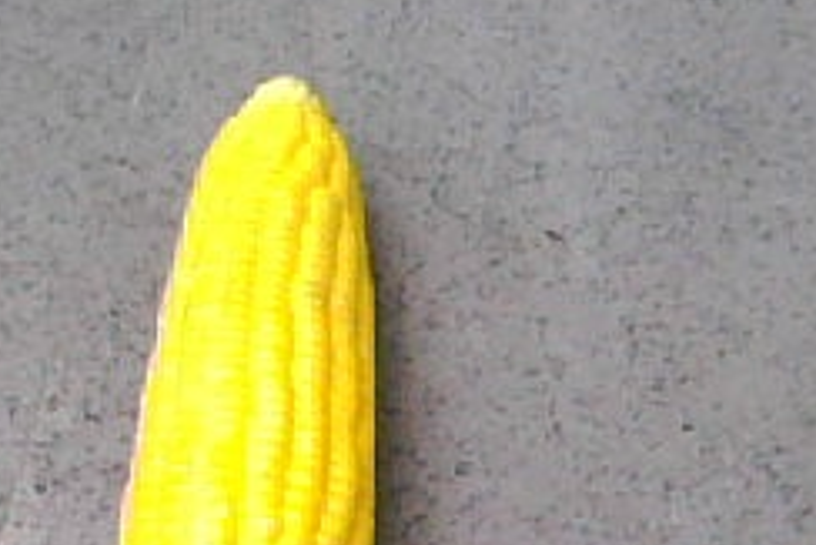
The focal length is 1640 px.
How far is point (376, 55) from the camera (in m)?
0.498
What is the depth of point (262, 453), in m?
0.324
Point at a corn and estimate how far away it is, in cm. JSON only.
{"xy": [249, 483], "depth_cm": 32.0}
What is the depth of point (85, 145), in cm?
47.0
